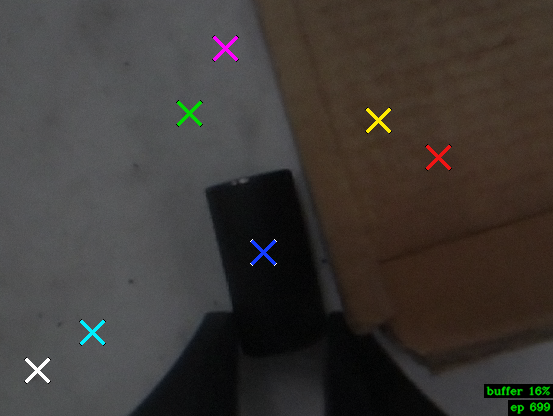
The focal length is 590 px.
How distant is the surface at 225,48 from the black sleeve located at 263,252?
Around 1.7 inches
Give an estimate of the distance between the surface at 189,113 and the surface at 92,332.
Around 1.9 inches
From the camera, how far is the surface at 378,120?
Around 4.8 inches
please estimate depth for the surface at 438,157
Around 4.9 inches
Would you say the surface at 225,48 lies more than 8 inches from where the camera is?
No
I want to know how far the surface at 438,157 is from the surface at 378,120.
Around 0.6 inches
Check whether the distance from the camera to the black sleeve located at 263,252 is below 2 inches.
No
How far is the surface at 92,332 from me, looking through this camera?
Around 4.8 inches
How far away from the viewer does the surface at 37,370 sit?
Around 4.8 inches
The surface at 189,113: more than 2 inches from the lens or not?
Yes
